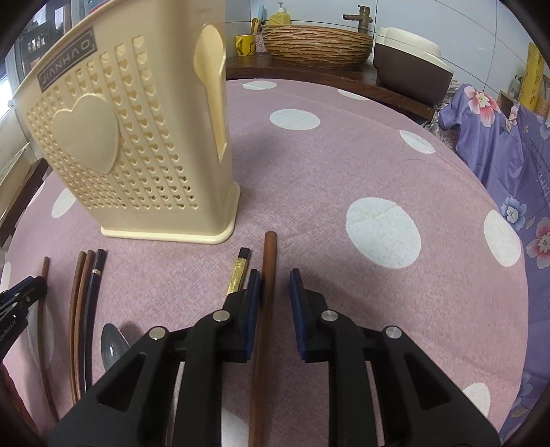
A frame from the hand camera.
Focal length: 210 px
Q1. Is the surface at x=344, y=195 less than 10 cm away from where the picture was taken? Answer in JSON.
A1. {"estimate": false}

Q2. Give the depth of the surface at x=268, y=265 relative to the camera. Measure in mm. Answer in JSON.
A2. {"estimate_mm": 135}

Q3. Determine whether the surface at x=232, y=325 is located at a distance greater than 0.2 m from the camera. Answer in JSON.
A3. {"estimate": false}

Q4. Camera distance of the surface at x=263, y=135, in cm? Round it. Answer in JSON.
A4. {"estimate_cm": 24}

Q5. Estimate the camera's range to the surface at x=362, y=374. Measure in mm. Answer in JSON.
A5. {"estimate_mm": 46}

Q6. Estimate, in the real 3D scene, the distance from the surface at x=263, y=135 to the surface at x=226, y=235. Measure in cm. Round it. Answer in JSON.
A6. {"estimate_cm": 15}

